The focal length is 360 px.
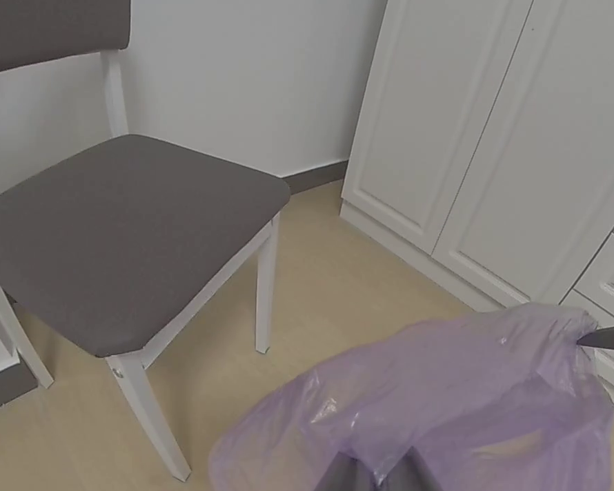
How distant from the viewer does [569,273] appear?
2.462 ft

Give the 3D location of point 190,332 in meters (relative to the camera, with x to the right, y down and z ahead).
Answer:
(-0.285, 0.206, 0.846)

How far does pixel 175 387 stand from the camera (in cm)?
72.4

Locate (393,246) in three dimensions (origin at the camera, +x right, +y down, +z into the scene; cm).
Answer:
(29.2, 0.3, 118.9)

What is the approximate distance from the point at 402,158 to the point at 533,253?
469 mm

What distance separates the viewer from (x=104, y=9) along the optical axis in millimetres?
501

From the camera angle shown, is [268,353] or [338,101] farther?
[338,101]

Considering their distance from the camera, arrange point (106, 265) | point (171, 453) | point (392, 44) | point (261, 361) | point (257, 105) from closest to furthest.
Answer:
point (106, 265) → point (171, 453) → point (261, 361) → point (392, 44) → point (257, 105)

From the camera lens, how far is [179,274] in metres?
0.384

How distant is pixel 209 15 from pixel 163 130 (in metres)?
0.314

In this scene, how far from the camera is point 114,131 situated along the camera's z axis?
656mm

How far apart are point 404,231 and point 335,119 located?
21.34 inches

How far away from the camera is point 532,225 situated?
0.795 m

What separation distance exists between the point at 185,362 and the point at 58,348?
311 mm

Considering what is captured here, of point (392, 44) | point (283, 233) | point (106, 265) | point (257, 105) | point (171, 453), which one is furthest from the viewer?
point (283, 233)

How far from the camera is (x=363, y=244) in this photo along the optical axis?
122.2 cm

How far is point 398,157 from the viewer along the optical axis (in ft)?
3.421

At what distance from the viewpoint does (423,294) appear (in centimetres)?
105.7

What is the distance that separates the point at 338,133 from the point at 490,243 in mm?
774

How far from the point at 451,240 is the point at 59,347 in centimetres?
106.9

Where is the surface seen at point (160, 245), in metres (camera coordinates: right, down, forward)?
(-0.174, -0.001, 0.416)

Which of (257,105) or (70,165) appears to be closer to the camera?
(70,165)

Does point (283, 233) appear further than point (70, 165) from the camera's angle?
Yes
